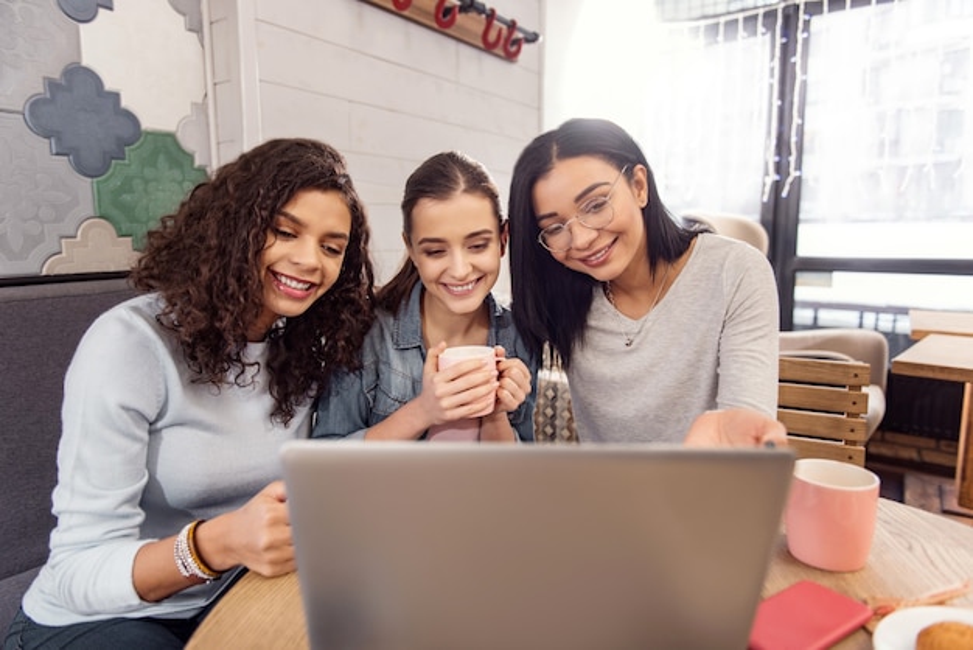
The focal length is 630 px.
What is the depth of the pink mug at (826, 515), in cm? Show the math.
Endpoints: (830, 459), (830, 571)
Actual size ≈ 12.4 cm
Apparent size = 571 - 459 = 112 px
Depth = focal length · actual size / apparent size = 630 · 12.4 / 112 = 69.8 cm
